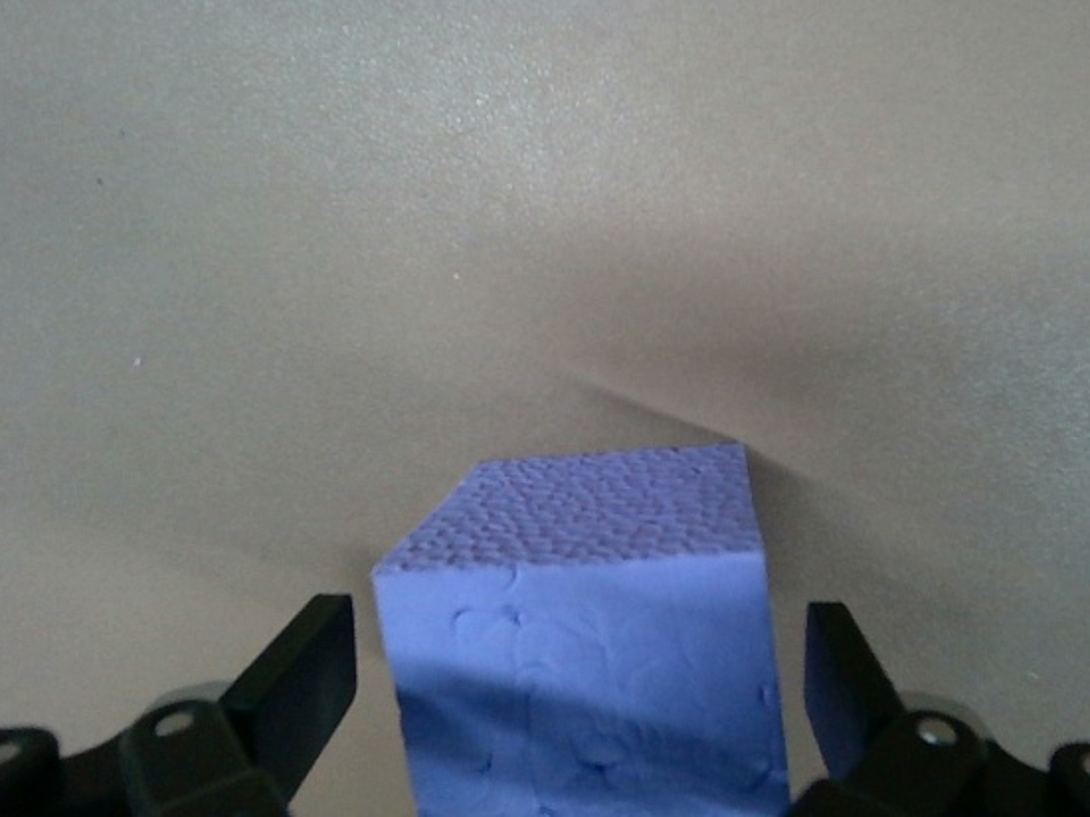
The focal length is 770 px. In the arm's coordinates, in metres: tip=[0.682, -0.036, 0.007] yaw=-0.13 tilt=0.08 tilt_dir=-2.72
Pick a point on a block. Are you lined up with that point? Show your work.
Block: pixel (586, 639)
Spot straight below the gripper: (581, 640)
Offset right in the picture ≈ 0.008 m
Offset up in the picture ≈ 0.026 m
Picture right, in the arm's axes = (cos(yaw), sin(yaw)) = (cos(-0.13), sin(-0.13)) = (0.992, -0.130)
Picture up, in the arm's axes = (-sin(yaw), cos(yaw)) = (0.130, 0.992)
Move = offset right × picture right + offset up × picture up = 0.008 × (0.992, -0.130) + 0.026 × (0.130, 0.992) = (0.011, 0.025) m
Goal = tip + move = (0.682, -0.036) + (0.011, 0.025) = (0.693, -0.011) m
Distance to move = √(0.011² + 0.025²) = 0.027 m
Lined up (within 0.02 m)? 0.027 ≥ 0.02, so no
